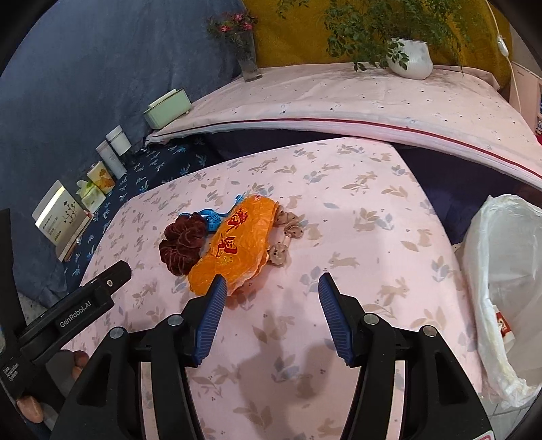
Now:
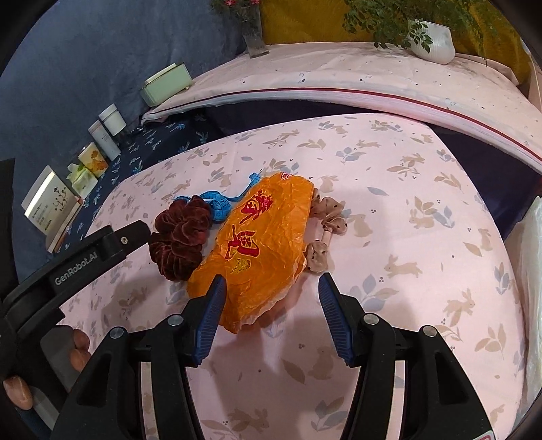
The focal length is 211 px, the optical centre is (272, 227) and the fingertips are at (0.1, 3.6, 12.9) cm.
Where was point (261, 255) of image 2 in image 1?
[238, 252]
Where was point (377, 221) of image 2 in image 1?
[326, 228]
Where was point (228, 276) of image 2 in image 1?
[216, 268]
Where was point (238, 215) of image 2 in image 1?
[225, 226]
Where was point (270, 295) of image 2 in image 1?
[241, 276]
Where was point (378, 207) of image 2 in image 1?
[329, 217]
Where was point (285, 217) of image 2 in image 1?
[254, 226]
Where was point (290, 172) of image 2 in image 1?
[263, 194]
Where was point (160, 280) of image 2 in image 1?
[168, 275]
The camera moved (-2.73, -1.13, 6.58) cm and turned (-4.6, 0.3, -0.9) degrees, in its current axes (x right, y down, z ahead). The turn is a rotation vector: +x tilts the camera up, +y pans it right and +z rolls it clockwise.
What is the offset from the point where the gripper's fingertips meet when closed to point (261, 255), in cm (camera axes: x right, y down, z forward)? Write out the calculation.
In image 1: (238, 252)
Lens distortion: small
Corrected for the turn = (238, 252) rotated by (4.6, -0.3, 0.9) degrees = (237, 234)
Disparity in x = 237 − 261 = -24 px
Pixels from centre = 237 − 272 = -35 px
Depth = (focal length × move right − pixels from centre × move ahead) / disparity = (211 × (-2.73) − (-35) × 6.58) / (-24) = (-576.03 − (-230.3)) / (-24) = -345.73 / (-24) = 14.4 cm
Right of the camera = (x − centre x) × depth / focal length = (261 − 272) × 14.4 / 211 = -0.8 cm
Down from the camera = (y − centre y) × depth / focal length = (255 − 227) × 14.4 / 211 = 1.9 cm
Offset = (right, down, depth) − fingertips = (-0.8, 1.9, 14.4) − (0.1, 3.6, 12.9) = (-0.9, -1.7, 1.5) cm
Between the fingers? no
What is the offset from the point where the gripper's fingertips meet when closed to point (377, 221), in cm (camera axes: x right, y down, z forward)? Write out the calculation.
In image 1: (326, 228)
Lens distortion: too large to triangulate
Depth by eye ≈ 15.6 cm
Right of the camera ≈ 8.5 cm
Down from the camera ≈ -0.5 cm
Offset = (right, down, depth) − fingertips = (8.5, -0.5, 15.6) − (0.1, 3.6, 12.9) = (8.4, -4.1, 2.7) cm
Between the fingers? no
